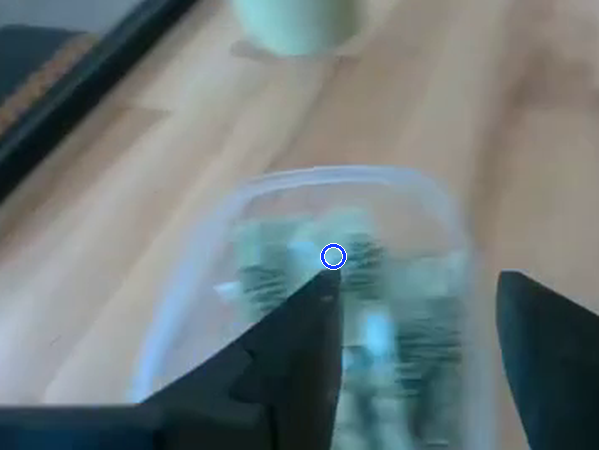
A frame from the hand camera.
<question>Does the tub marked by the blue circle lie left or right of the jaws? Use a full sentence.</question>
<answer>In the photo, the tub marked by the blue circle is found to the left of the gripper.</answer>
